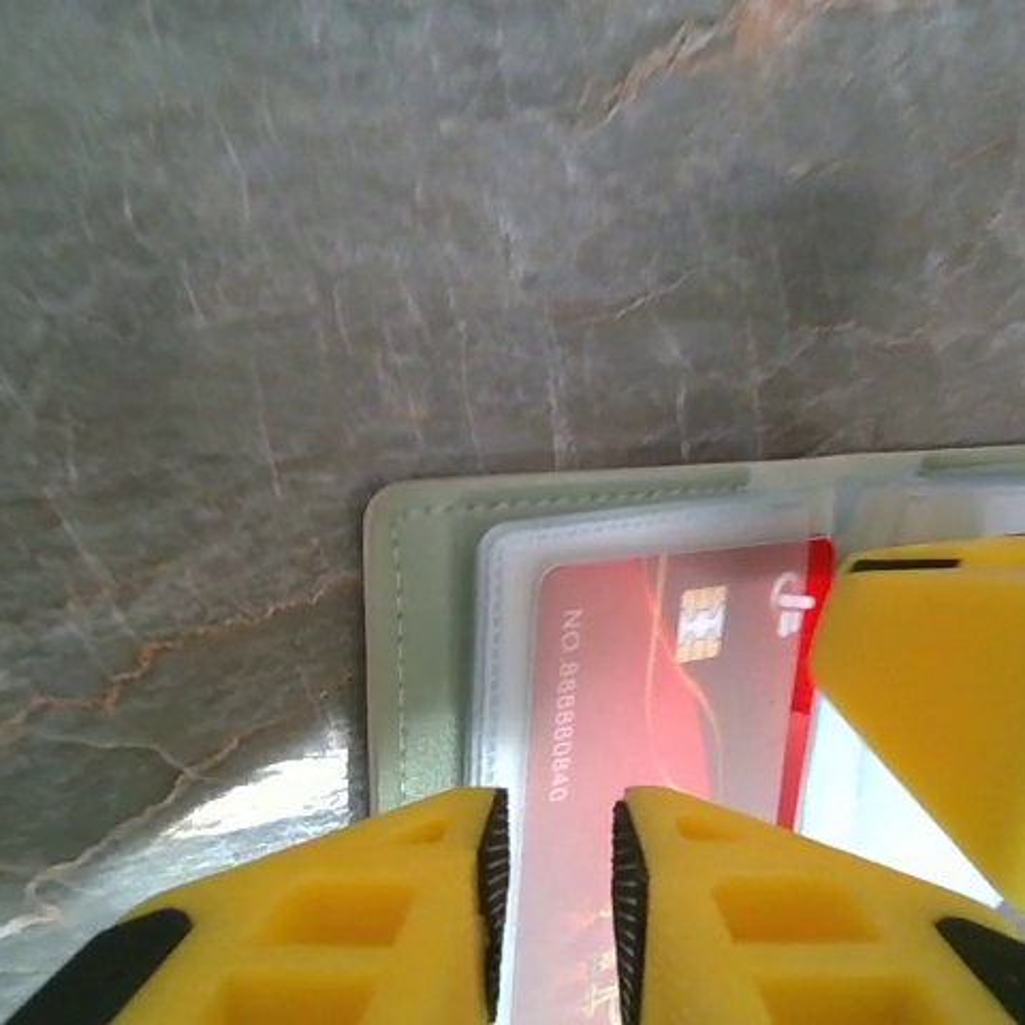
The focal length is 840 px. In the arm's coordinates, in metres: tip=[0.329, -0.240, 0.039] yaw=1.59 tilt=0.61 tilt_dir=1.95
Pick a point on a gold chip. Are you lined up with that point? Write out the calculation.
Gold chip: at (701, 624)
Where the gripper would land if it went straight down: (463, 736)
Error right in the picture ~ 0.038 m
Error up in the picture ~ 0.008 m
Picture right, in the arm's axes = (cos(yaw), sin(yaw)) = (cos(1.59), sin(1.59)) = (-0.019, 1.000)
Picture up, in the arm's axes = (-sin(yaw), cos(yaw)) = (-1.000, -0.019)
Move = error right * picture right + error up * picture up = 0.038 * (-0.019, 1.000) + 0.008 * (-1.000, -0.019) = (-0.009, 0.038) m
Target = tip + move = (0.329, -0.240) + (-0.009, 0.038) = (0.320, -0.202) m
Length of the move = sqrt((-0.009)**2 + 0.038**2) = 0.039 m
Lined up (within 0.02 m)? 0.039 >= 0.02, so no
